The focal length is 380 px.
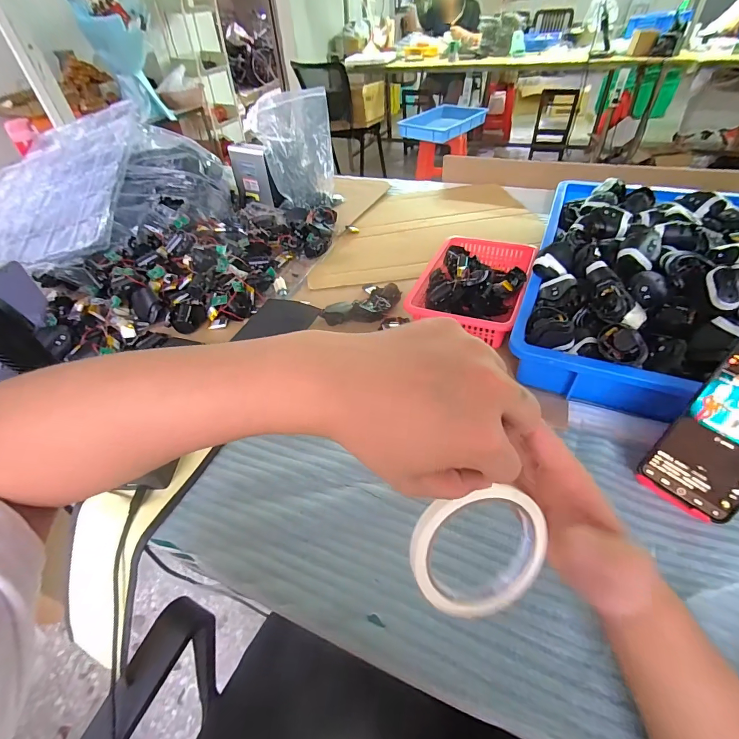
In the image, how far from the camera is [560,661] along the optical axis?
30.4cm

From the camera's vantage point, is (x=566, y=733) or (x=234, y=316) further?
(x=234, y=316)

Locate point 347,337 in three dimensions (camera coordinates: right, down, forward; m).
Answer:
(-0.012, -0.016, 0.197)

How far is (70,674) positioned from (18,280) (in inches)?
41.24

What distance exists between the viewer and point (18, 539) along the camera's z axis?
0.198 metres

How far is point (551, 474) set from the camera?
0.240 m

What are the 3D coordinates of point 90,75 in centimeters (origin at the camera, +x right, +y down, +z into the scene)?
(-140.4, -148.0, 191.3)

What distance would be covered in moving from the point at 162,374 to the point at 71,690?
51.19 inches

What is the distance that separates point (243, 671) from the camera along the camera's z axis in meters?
0.595

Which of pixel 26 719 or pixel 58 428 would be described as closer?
pixel 58 428

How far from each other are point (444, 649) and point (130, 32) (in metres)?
2.741

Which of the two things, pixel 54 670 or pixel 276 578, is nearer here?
pixel 276 578

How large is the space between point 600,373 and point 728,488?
0.156m

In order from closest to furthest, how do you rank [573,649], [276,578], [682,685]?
1. [682,685]
2. [573,649]
3. [276,578]

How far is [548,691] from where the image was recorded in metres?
0.296

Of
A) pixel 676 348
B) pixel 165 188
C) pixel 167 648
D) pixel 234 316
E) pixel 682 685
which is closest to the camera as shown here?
pixel 682 685

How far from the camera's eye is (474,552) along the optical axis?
386 mm

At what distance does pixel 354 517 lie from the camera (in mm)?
399

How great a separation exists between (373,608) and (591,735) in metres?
0.178

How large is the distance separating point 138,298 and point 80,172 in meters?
0.436

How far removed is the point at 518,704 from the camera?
0.295 m

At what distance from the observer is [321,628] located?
33.2 cm

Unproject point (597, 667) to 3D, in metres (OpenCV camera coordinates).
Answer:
(0.180, 0.236, 0.301)
